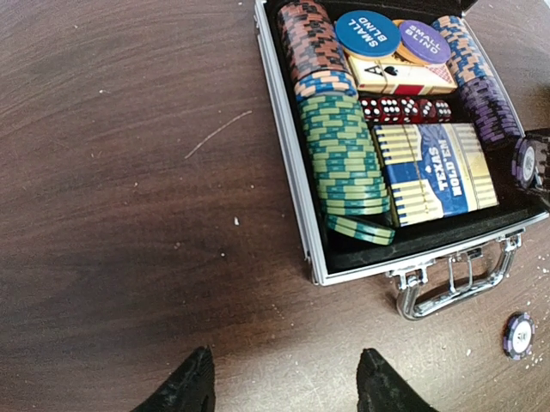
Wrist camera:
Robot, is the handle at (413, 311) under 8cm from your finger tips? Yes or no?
No
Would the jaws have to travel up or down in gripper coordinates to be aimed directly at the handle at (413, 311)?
Down
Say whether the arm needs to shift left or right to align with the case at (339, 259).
Right
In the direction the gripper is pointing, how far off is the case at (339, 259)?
0.056m
